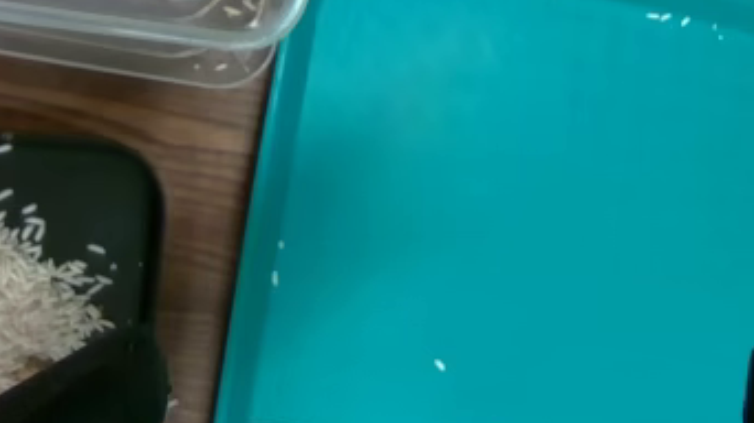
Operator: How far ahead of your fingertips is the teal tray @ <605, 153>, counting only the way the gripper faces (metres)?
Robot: 0.224 m
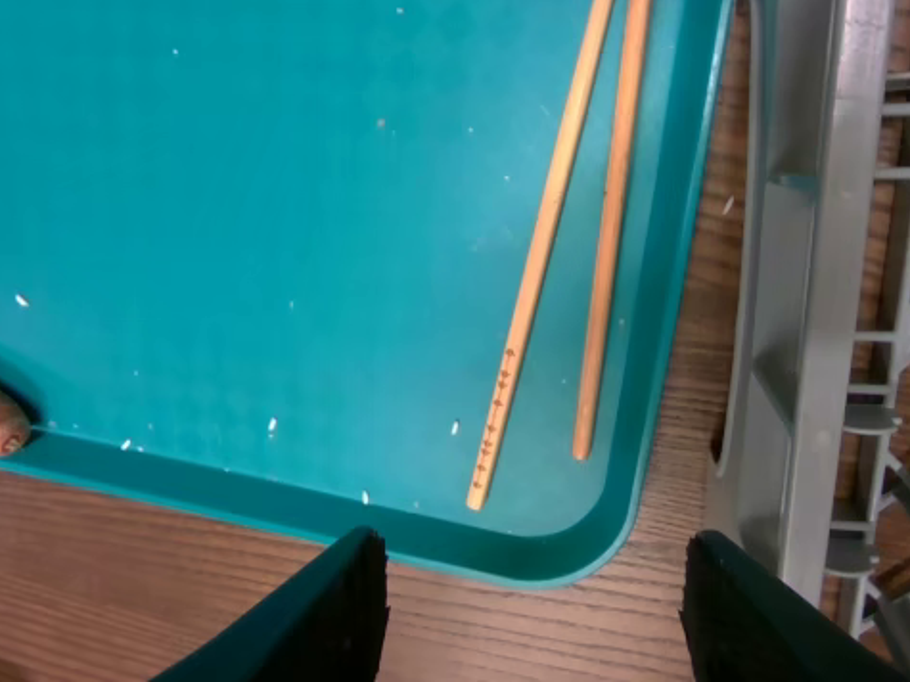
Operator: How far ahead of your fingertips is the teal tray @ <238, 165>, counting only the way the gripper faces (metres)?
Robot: 0.178 m
